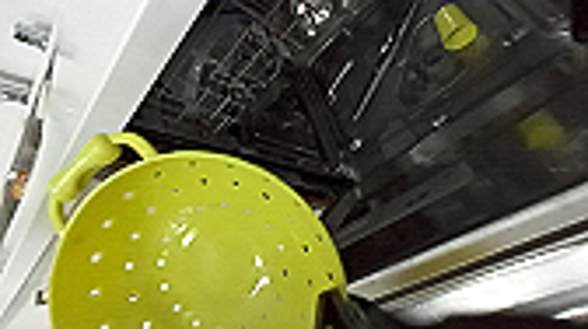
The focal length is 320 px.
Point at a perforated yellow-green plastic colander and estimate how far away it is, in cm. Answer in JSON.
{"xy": [197, 246], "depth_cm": 17.3}
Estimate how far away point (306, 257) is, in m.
0.153
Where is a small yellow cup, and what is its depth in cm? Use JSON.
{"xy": [456, 26], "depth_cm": 67.2}
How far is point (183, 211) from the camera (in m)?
0.168
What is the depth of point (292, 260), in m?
0.160
